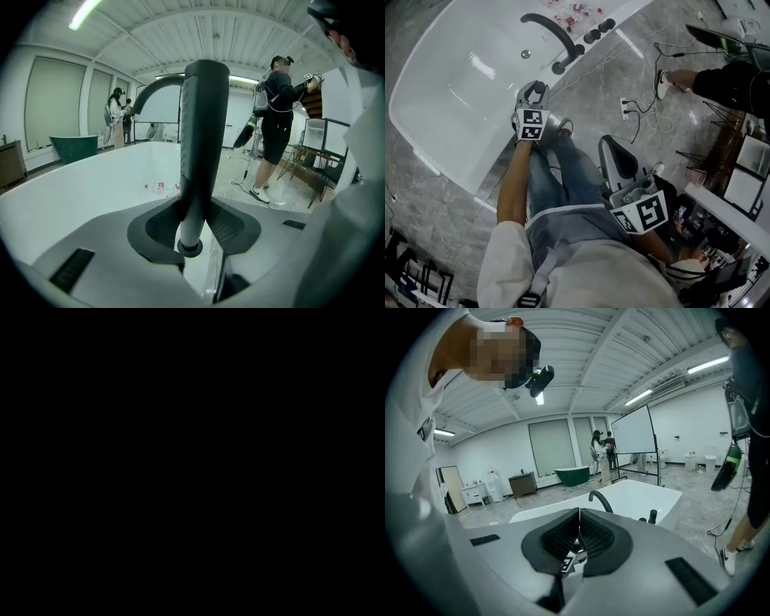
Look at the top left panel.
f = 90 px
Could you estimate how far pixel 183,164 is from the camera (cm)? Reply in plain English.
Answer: The camera is 7.9 cm from pixel 183,164.
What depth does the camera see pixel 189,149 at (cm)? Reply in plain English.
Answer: It's 7.2 cm away.
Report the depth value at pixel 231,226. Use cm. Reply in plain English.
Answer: I'd estimate 6.2 cm.
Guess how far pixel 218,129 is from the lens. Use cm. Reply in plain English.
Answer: Approximately 6.6 cm.
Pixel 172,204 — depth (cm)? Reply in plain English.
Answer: The depth is 8.4 cm.
